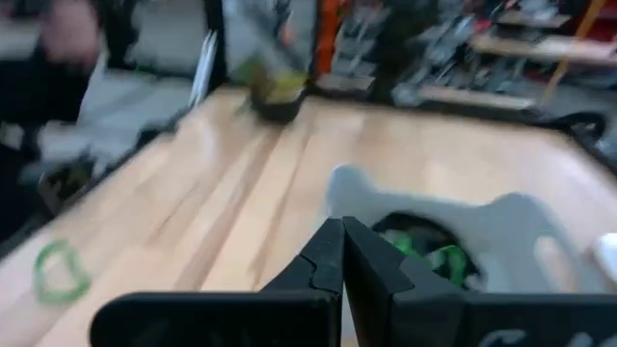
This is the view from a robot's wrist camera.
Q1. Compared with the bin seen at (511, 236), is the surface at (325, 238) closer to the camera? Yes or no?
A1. yes

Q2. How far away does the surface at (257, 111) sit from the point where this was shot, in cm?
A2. 53.4 cm

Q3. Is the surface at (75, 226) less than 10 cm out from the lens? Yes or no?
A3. no

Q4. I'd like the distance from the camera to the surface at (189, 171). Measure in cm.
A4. 41.6 cm

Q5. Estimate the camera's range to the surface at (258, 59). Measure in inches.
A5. 20.0 in

